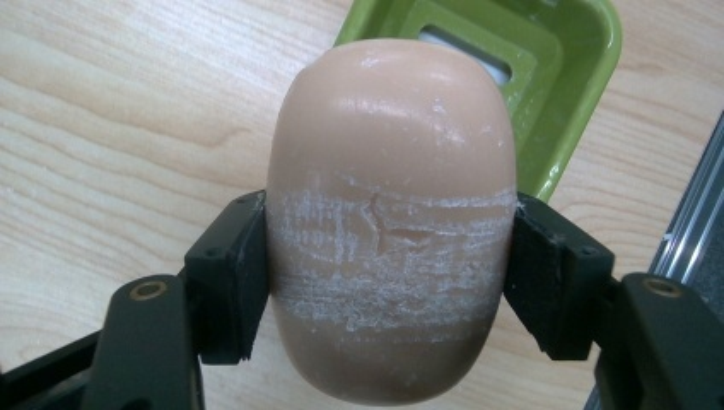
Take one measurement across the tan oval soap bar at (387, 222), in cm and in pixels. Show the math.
True size ≈ 5.2 cm
Opposite edges: (268, 222), (511, 222)
Size in the image = 511 − 268 = 243 px
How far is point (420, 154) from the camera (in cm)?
6.7
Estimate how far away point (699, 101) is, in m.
0.17
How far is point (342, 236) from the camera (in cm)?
7.2
